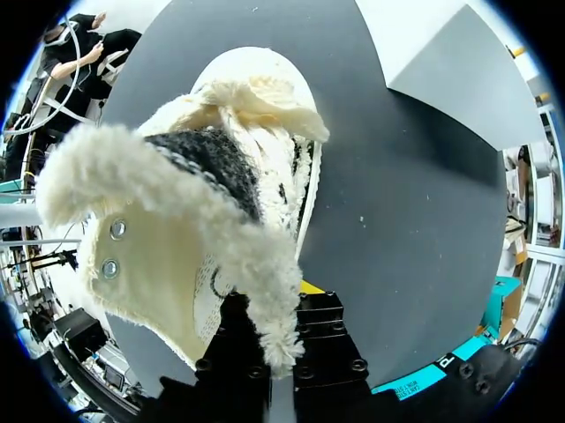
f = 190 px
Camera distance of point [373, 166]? 14.2 cm
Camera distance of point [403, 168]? 14.2 cm
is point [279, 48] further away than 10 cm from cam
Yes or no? yes
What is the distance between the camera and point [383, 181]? 14.2 cm
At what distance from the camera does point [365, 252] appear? 14.3 cm
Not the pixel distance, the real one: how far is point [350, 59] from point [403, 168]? 12.7 cm
